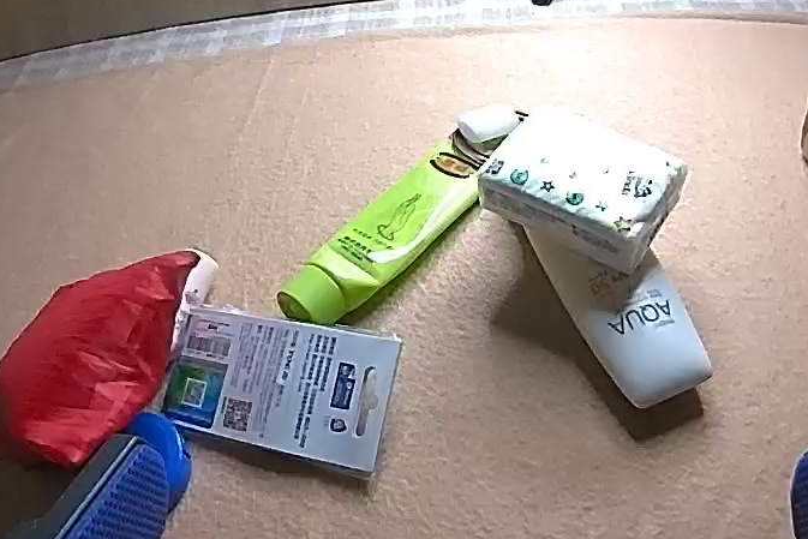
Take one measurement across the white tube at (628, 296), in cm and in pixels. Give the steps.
True span ≈ 4.4 cm
Opposite edges: (576, 328), (667, 274)
Apparent span = √((667 − 576)² + (328 − 274)²) = 106 px
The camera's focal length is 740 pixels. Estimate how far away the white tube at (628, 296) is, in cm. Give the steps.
Distance = focal length × true span ÷ apparent span = 740 × 4.4 ÷ 106 = 30.7 cm
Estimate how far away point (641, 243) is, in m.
0.286
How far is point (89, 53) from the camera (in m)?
0.538
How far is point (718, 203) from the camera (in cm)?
35.5
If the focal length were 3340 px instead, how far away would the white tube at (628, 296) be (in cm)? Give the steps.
Distance = focal length × true span ÷ apparent span = 3340 × 4.4 ÷ 106 = 138.6 cm
